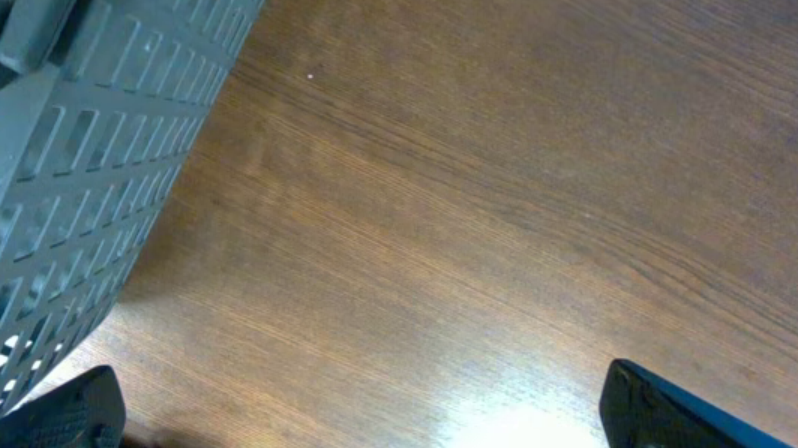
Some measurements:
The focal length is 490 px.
The side offset from the fingertips to the grey slatted basket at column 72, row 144 works out to 4.4 inches to the left.
Looking through the camera, the grey slatted basket is about 7.2 inches away.
In the camera picture, the jaws need to travel toward the grey slatted basket by going up.
